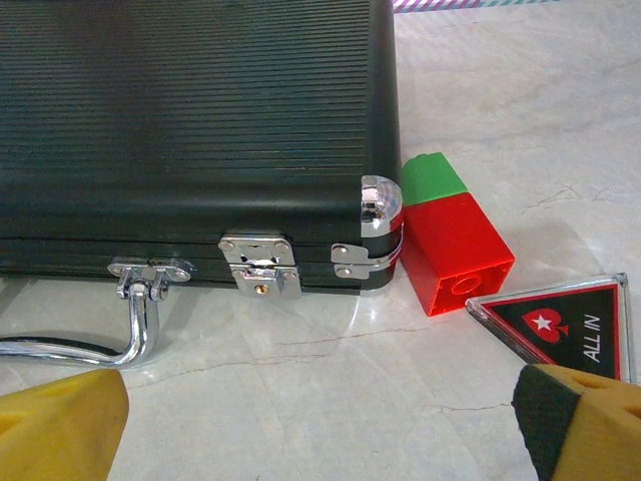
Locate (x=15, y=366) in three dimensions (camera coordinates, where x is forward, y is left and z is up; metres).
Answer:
(0.174, 0.134, -0.055)

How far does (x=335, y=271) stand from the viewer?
0.501 feet

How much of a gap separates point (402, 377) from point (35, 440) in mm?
124

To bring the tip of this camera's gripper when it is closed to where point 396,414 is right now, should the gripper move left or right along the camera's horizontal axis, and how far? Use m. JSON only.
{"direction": "right", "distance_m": 0.029}

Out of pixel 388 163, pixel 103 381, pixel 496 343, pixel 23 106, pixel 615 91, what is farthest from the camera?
pixel 615 91

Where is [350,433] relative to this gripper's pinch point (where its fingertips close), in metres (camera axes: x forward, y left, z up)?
(0.053, -0.011, -0.036)

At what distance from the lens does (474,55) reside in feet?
1.001

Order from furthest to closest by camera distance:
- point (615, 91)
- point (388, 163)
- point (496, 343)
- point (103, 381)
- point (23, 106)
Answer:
point (615, 91)
point (23, 106)
point (496, 343)
point (388, 163)
point (103, 381)

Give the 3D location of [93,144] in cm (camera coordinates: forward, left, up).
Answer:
(16.1, 9.1, 4.0)

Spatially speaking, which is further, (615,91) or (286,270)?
(615,91)

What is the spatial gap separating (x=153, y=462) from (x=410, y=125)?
0.229 meters

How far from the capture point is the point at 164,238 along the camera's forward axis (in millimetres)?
150

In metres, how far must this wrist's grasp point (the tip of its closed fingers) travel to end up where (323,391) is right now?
0.068

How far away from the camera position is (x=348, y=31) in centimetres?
20.3

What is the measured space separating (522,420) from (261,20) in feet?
0.734

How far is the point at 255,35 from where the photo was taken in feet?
0.683

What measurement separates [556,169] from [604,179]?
0.024 metres

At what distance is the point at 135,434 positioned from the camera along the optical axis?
0.152m

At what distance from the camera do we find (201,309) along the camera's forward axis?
18.4 centimetres

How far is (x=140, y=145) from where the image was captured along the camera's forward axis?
0.517 feet

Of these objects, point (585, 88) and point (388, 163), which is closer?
point (388, 163)

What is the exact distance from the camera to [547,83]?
0.897ft

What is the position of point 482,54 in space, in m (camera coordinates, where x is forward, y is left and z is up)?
(0.305, -0.130, 0.146)

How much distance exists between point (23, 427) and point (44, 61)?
8.50 inches

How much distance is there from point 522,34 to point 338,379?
12.57 inches

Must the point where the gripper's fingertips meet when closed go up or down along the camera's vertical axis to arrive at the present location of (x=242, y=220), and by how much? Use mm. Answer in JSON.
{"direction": "up", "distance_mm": 42}

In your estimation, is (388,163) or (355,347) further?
(355,347)
